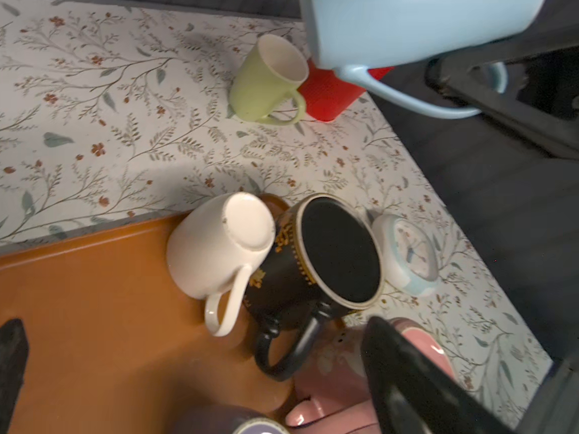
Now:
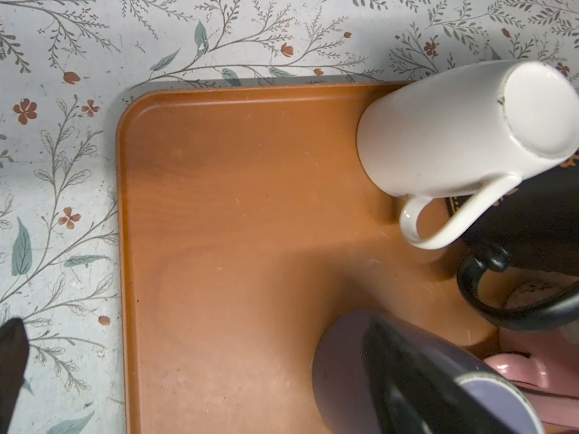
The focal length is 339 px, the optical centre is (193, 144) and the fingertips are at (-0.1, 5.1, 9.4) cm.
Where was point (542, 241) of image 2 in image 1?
[287, 305]
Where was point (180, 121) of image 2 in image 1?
[10, 281]
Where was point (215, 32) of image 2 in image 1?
[41, 197]
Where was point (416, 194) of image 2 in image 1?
[210, 293]
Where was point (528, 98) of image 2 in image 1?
[241, 215]
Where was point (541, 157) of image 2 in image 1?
[253, 251]
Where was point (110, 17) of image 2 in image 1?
out of view
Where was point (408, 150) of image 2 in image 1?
[194, 263]
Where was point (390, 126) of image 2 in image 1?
[184, 246]
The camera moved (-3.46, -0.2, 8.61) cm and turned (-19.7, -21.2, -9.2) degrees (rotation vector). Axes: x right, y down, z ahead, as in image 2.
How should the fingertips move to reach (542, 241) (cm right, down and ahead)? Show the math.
In image 1: (287, 305)
Lens distortion: small
Corrected for the turn = (287, 305) rotated by (19.7, 21.2, 9.2) degrees = (403, 216)
Shift in x = 403 - 542 = -139 px
Pixels from centre = 403 - 193 = 210 px
Depth = (focal length × move right - pixels from centre × move ahead) / shift = (339 × (-3.46) - 210 × 8.61) / (-139) = (-1172.94 - 1808.1) / (-139) = -2981.04 / (-139) = 21.4 cm
Right of the camera ≈ 22.1 cm
Down from the camera ≈ 5.7 cm
Offset = (right, down, depth) - fingertips = (22.1, 5.7, 21.4) - (-0.1, 5.1, 9.4) = (22.2, 0.6, 12.0) cm
Between the fingers? no
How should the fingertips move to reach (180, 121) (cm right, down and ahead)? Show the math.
In image 1: (10, 281)
Lens distortion: small
Corrected for the turn = (10, 281) rotated by (19.7, 21.2, 9.2) degrees = (149, 133)
Shift in x = 149 - 180 = -31 px
Pixels from centre = 149 - 193 = -44 px
Depth = (focal length × move right - pixels from centre × move ahead) / shift = (339 × (-3.46) - (-44) × 8.61) / (-31) = (-1172.94 - (-378.84)) / (-31) = -794.1 / (-31) = 25.6 cm
Right of the camera = (x - centre x) × depth / focal length = (180 - 193) × 25.6 / 339 = -1.0 cm
Down from the camera = (y - centre y) × depth / focal length = (121 - 144) × 25.6 / 339 = -1.7 cm
Offset = (right, down, depth) - fingertips = (-1.0, -1.7, 25.6) - (-0.1, 5.1, 9.4) = (-0.9, -6.8, 16.2) cm
Between the fingers? no
